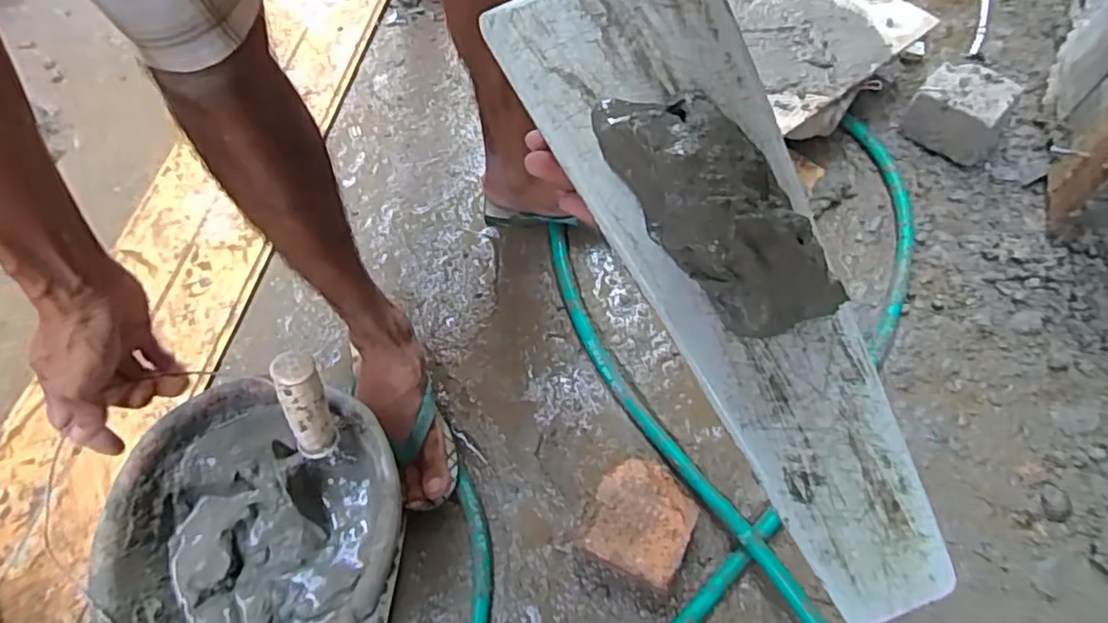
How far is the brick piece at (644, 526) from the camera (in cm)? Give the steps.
Opposite edges: (665, 467), (616, 578)
True size: about 12.3 cm
Apparent size = sqrt((665 - 616)^2 + (578 - 467)^2) = 121 px
Focal length: about 630 px
Distance from the camera = focal length * true size / apparent size = 630 * 12.3 / 121 = 64.0 cm
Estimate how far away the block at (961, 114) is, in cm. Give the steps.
Opposite edges: (980, 64), (935, 153)
True size: about 13.6 cm
Apparent size = sqrt((980 - 935)^2 + (153 - 64)^2) = 100 px
Distance from the camera = focal length * true size / apparent size = 630 * 13.6 / 100 = 85.7 cm
